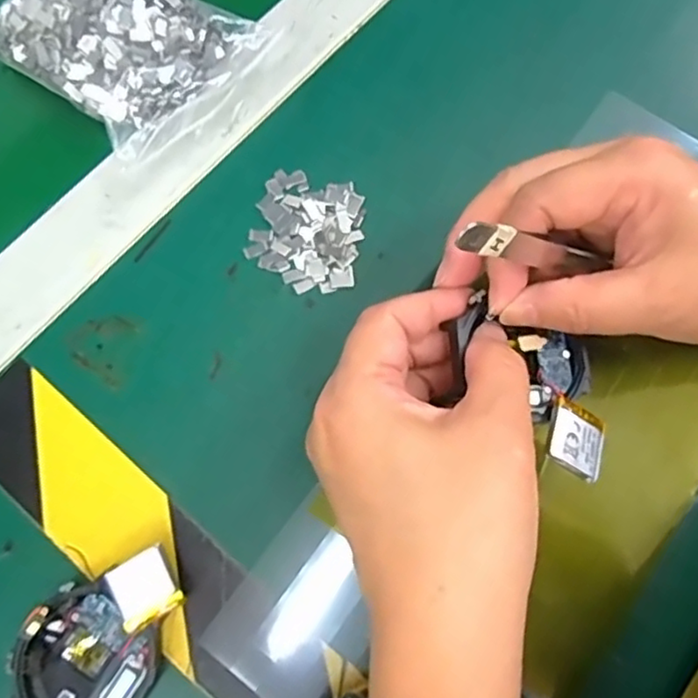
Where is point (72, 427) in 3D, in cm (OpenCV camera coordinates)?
(-11.2, 3.1, 27.7)

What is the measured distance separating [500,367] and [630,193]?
2.74 inches

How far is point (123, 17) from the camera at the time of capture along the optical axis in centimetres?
30.1

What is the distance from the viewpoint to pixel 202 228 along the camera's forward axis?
0.300 meters

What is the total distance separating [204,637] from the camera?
256 mm

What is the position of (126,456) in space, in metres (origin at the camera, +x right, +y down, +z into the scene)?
(-0.089, 0.042, 0.274)

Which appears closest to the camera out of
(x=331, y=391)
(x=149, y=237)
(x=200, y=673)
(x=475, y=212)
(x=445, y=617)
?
(x=445, y=617)

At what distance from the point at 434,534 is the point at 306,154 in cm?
19.3

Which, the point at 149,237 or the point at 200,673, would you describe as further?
the point at 149,237

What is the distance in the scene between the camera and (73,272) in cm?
29.3

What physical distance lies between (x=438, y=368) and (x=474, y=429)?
5.9cm

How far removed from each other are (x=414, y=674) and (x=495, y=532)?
0.043 meters

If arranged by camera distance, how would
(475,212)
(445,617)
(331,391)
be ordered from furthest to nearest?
(475,212), (331,391), (445,617)

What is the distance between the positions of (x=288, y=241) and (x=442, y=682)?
0.182 metres

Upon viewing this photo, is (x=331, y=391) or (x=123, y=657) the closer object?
(x=331, y=391)

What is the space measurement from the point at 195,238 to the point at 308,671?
7.21 inches

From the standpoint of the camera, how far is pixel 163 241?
29.8 cm

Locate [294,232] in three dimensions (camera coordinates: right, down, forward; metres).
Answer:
(-0.024, -0.052, 0.289)

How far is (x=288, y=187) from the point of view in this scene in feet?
0.979

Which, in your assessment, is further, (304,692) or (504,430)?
(304,692)

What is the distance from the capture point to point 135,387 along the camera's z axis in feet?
0.927

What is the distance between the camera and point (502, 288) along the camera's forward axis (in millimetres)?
223

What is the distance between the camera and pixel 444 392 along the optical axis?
0.249 m
